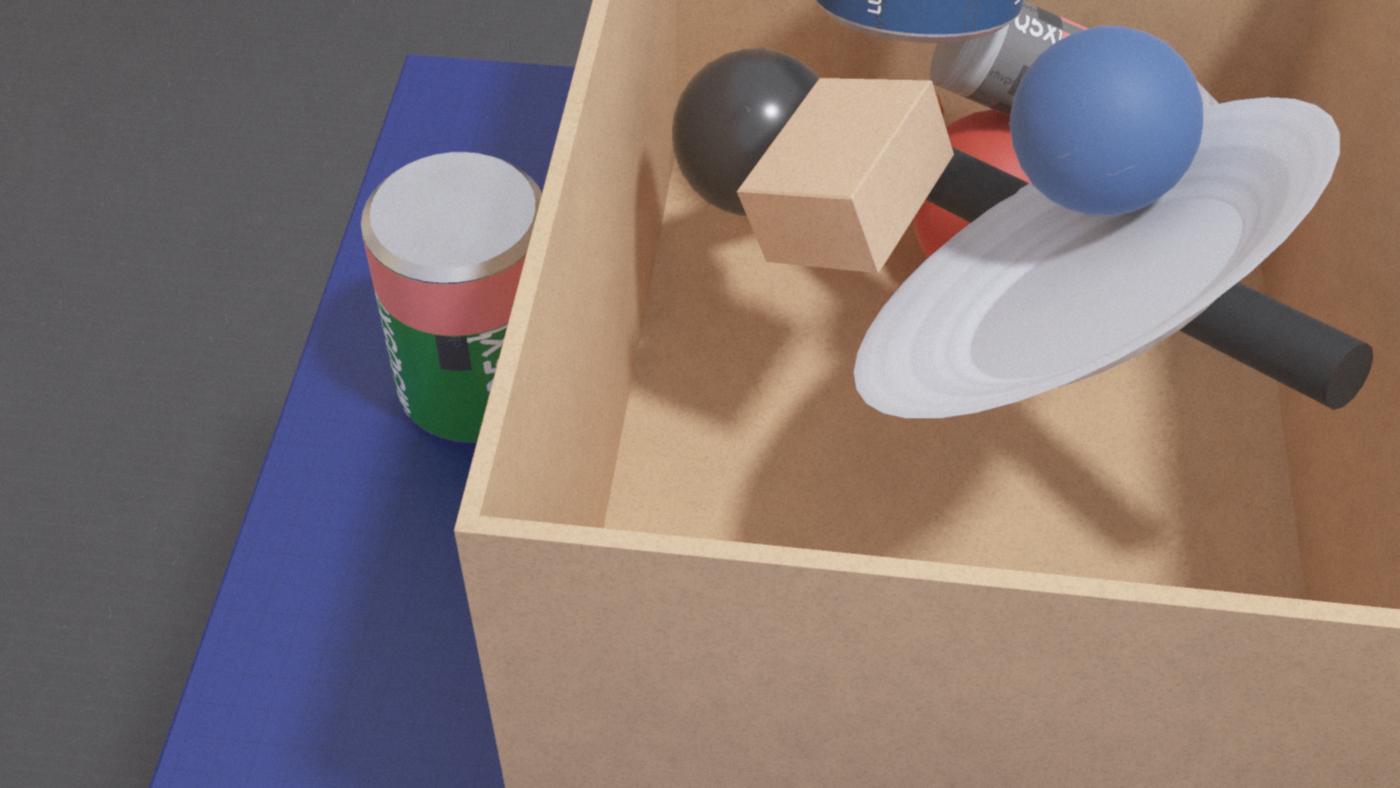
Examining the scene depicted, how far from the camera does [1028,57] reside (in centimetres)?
68.4

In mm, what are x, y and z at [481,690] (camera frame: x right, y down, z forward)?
(-86, 116, 637)

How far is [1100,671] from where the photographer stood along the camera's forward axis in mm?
434

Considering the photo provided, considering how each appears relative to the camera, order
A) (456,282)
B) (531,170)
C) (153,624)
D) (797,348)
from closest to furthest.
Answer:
(456,282) → (797,348) → (531,170) → (153,624)

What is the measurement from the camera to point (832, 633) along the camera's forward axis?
43.6cm

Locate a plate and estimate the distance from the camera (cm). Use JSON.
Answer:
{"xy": [1093, 274], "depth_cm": 57.1}

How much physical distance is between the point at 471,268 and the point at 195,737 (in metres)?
0.209

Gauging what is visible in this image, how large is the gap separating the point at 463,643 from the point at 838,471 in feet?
0.576

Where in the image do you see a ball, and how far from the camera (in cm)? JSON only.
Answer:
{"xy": [1106, 120], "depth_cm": 54.7}

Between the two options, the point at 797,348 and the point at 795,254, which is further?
the point at 797,348

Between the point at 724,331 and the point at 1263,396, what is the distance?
0.244m

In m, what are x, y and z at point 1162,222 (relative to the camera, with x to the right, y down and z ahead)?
(0.163, -0.060, 0.573)

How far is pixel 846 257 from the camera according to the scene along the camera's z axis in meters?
0.580

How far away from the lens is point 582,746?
19.85 inches

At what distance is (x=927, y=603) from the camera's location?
0.419 metres

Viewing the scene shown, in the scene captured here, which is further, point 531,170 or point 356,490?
point 531,170

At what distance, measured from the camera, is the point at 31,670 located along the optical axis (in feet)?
4.408

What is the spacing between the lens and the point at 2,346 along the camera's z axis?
156.8cm

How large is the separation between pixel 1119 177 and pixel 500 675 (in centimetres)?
26.7
